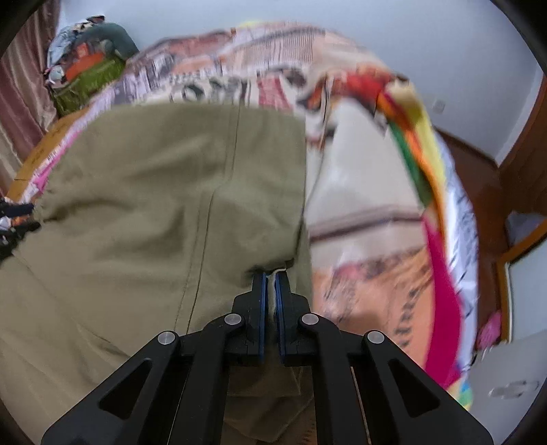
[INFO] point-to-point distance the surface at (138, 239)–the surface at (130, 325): 6.2cm.
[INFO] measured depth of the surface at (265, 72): 30.8cm.
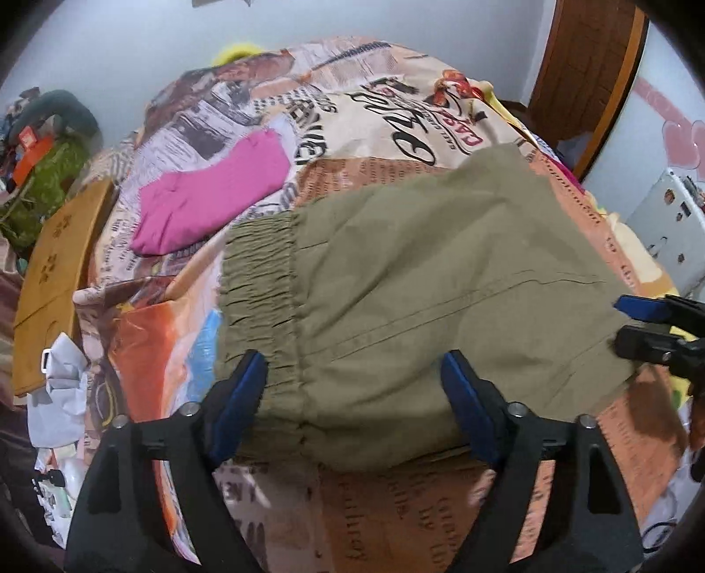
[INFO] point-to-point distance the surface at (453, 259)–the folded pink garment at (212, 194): 32.1cm.
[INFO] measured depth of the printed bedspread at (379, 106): 33.1cm.
